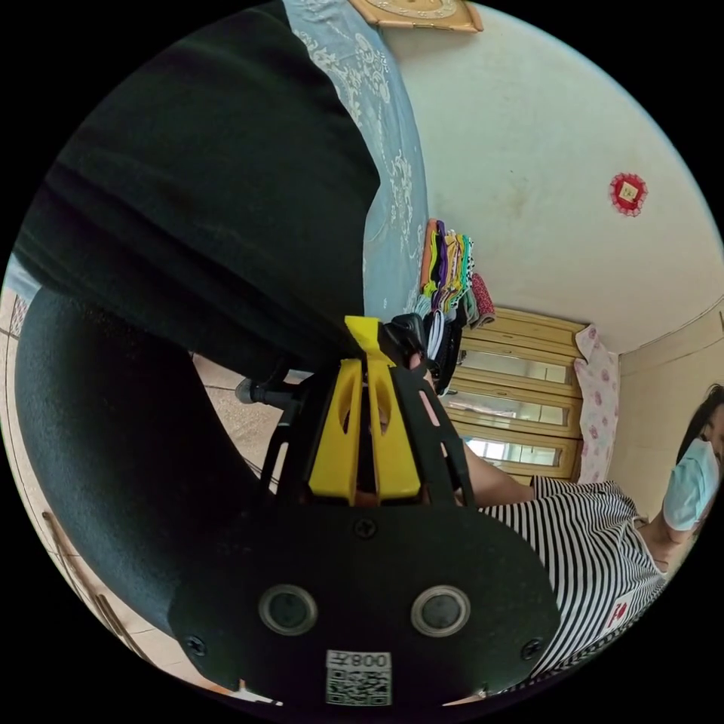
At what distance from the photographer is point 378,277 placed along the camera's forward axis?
1.557ft

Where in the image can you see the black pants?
(204, 196)

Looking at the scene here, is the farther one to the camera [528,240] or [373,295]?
[528,240]

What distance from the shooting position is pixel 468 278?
1024 mm

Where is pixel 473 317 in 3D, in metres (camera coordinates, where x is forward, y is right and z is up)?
(1.494, 0.847, 0.386)

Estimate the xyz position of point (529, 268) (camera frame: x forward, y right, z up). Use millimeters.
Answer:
(1227, 1266, 758)

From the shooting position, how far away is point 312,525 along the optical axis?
0.047 metres

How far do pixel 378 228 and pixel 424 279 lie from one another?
2.259 ft

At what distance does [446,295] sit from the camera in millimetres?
1104

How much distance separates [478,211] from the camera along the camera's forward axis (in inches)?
37.46

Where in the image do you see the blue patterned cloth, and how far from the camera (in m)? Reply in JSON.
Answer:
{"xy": [392, 212], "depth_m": 0.497}

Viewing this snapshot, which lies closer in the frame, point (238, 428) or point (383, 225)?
point (383, 225)

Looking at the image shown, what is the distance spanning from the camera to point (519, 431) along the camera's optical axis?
1682mm

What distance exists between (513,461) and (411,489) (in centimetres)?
232.4

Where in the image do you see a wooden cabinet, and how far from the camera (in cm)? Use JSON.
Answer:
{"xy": [519, 392], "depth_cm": 172.0}

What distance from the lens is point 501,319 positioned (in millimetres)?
1818

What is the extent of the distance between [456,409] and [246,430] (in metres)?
1.840

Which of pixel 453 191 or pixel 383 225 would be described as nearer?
pixel 383 225

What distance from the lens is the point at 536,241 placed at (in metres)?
0.966

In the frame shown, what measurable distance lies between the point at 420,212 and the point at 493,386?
169.3cm
